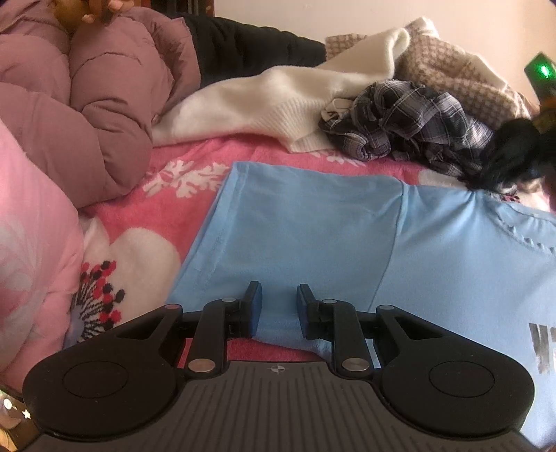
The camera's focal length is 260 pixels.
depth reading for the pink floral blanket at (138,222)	7.8 inches
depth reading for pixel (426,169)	10.9 inches
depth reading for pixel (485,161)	9.5 inches
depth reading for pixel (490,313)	5.3 inches
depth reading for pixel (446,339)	2.6 inches
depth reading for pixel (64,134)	5.7 inches
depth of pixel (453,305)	5.5 inches
